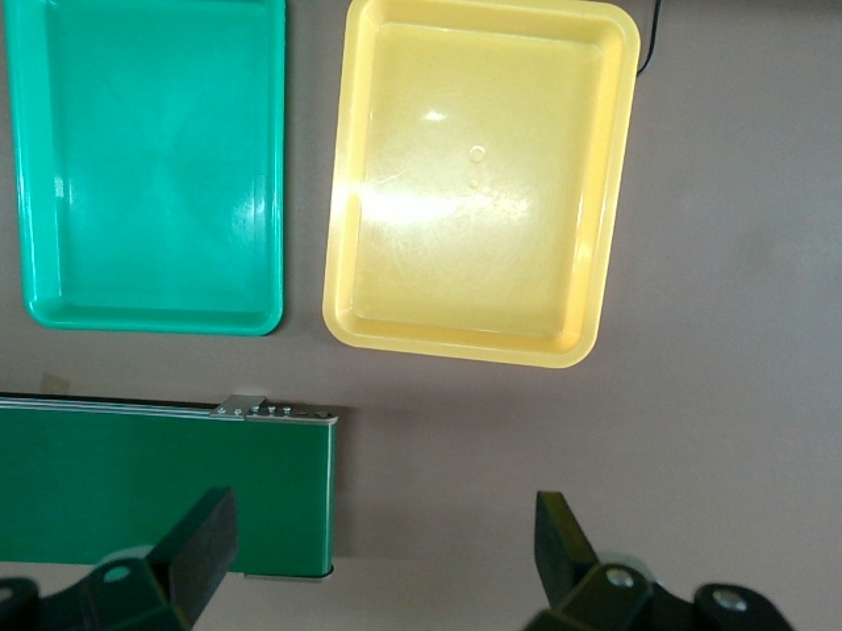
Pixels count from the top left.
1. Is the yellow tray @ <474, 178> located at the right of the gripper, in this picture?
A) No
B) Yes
B
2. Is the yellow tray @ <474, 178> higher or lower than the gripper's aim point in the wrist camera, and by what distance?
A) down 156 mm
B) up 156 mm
B
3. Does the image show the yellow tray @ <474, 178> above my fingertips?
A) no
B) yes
B
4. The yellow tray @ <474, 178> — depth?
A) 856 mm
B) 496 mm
B
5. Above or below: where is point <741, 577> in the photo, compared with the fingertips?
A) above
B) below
B
